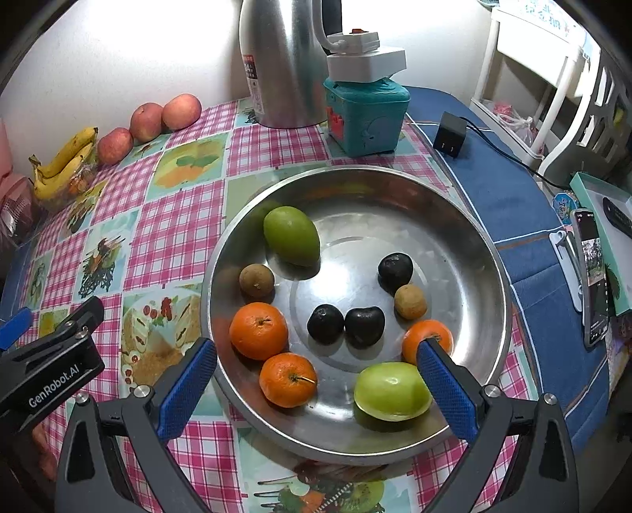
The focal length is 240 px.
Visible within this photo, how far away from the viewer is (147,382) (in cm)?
16.1

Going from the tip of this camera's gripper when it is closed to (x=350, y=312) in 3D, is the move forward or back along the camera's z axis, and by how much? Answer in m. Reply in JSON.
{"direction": "forward", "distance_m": 0.034}

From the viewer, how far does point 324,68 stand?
23.2 cm

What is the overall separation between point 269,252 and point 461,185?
235mm

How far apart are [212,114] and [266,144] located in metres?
0.188

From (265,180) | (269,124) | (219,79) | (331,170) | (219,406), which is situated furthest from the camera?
(219,79)

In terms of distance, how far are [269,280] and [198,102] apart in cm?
38.2

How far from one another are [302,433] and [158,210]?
281 mm

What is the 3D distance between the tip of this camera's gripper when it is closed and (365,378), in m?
0.042

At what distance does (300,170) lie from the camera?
0.254m

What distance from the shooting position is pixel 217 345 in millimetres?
147

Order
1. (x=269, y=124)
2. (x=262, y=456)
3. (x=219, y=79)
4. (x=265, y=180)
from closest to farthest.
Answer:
(x=262, y=456) → (x=265, y=180) → (x=269, y=124) → (x=219, y=79)

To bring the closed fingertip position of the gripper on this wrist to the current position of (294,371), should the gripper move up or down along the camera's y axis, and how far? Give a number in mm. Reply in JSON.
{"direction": "down", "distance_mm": 25}

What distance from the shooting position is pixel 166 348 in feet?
0.574

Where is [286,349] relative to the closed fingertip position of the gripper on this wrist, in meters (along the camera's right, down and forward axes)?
(-0.022, 0.022, 0.044)

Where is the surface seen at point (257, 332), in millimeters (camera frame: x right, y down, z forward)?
(-36, 38, 146)

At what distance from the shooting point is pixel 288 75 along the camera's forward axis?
23.0 cm

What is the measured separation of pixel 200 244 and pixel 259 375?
13.8 centimetres

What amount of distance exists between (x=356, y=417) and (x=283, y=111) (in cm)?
35.3

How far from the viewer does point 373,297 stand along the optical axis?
187 millimetres

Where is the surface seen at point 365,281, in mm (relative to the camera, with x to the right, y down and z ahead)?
(41, 8, 194)

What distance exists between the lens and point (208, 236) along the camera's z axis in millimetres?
222

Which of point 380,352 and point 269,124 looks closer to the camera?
point 380,352

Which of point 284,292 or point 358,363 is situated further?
point 284,292

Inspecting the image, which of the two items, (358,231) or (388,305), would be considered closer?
(388,305)

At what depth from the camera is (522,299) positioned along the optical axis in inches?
6.87

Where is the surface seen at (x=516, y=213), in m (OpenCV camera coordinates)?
(0.254, -0.073, 0.221)
